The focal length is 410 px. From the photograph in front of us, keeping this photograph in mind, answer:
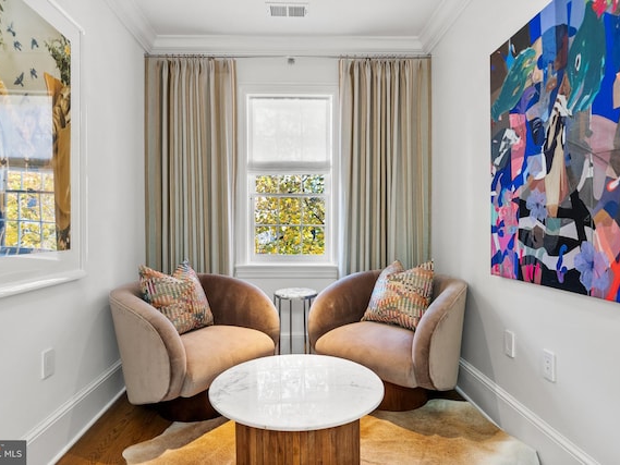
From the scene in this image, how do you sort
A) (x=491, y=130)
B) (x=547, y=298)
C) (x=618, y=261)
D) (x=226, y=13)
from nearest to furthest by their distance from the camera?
(x=618, y=261), (x=547, y=298), (x=491, y=130), (x=226, y=13)

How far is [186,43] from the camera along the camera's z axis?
3331 mm

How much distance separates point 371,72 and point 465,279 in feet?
6.02

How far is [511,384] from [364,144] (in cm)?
204

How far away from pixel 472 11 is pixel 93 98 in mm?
2425

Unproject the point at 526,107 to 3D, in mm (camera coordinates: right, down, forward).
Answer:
(1066, -617, 2059)

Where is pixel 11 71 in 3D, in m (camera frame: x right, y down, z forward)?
(-1.24, -0.67, 1.68)

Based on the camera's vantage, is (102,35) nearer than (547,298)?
No

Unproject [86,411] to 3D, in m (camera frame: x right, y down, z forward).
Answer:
(-1.26, 1.00, 2.29)

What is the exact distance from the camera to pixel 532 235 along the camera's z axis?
2032 millimetres

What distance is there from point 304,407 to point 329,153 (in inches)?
95.5

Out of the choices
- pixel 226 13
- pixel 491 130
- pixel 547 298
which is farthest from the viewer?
pixel 226 13

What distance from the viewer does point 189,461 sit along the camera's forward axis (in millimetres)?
1929

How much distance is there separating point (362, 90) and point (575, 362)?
8.17ft

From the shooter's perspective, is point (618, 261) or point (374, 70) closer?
point (618, 261)

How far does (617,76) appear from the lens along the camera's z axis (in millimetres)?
1498

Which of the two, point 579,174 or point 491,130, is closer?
point 579,174

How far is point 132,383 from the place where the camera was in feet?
7.26

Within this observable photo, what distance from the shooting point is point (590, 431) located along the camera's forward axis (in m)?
1.69

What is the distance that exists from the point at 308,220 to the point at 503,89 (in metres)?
1.85

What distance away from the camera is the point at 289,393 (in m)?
1.72

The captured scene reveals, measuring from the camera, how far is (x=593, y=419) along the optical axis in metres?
1.67

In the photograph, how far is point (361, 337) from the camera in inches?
100
